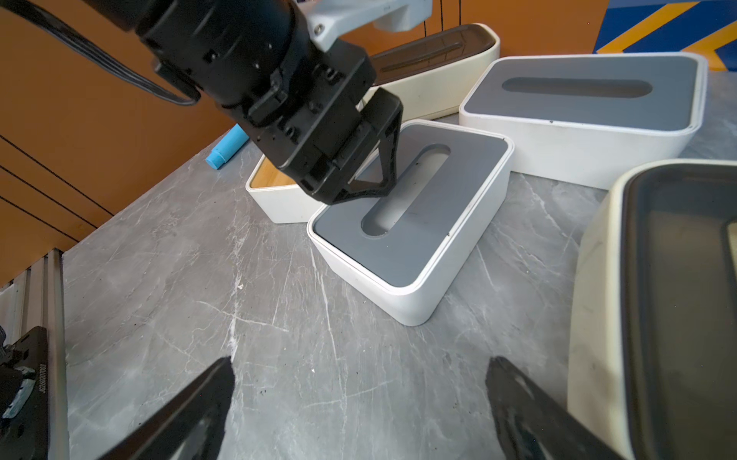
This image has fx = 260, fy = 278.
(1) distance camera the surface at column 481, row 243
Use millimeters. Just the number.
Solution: 253
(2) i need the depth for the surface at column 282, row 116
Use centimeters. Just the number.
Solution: 13.9
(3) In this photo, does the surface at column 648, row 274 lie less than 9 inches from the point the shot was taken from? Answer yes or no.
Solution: yes
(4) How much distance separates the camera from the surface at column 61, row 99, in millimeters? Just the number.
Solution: 438
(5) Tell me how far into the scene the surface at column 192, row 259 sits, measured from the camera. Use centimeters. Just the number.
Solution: 36.3
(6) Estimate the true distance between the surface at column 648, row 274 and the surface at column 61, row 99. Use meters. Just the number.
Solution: 0.761
